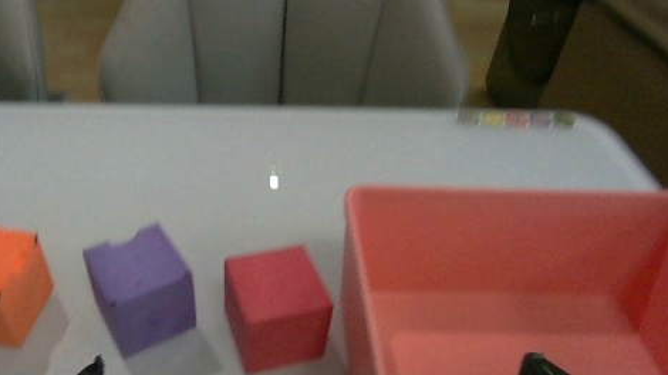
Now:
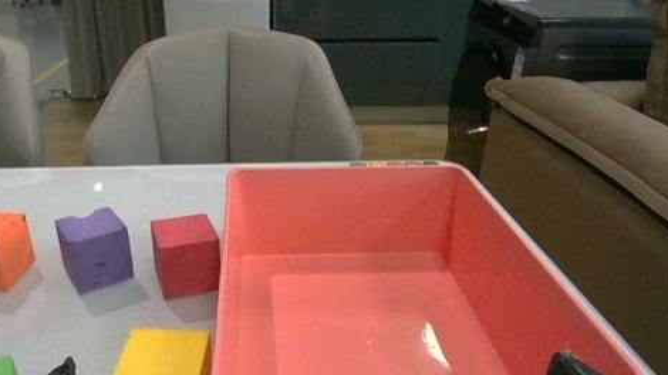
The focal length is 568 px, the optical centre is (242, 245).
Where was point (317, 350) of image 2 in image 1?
out of view
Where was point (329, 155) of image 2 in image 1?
[419, 91]
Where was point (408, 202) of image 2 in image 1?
[596, 238]
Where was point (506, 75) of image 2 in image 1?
out of view
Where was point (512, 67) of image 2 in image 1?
out of view
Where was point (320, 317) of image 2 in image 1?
out of view
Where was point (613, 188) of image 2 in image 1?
out of view
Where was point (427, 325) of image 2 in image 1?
out of view
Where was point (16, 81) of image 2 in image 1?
out of view
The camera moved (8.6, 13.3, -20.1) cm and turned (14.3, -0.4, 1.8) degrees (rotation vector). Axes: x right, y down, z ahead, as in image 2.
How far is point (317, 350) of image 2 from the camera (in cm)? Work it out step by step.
Same point in image 1: out of view, so can't triangulate
Depth by eye: about 50.0 cm
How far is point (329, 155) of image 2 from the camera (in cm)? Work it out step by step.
Same point in image 1: (419, 91)
Lens distortion: small
With the camera's turn undone = (419, 91) rotated by (-14.3, 0.4, -1.8) degrees = (414, 231)
Disparity in x = 414 - 329 = 85 px
Pixels from centre = 414 - 242 = 172 px
Depth = (focal length * move right - pixels from centre * move ahead) / disparity = (568 * 8.6 - 172 * (-20.1)) / 85 = (4884.8 - (-3457.2)) / 85 = 8342 / 85 = 98.1 cm
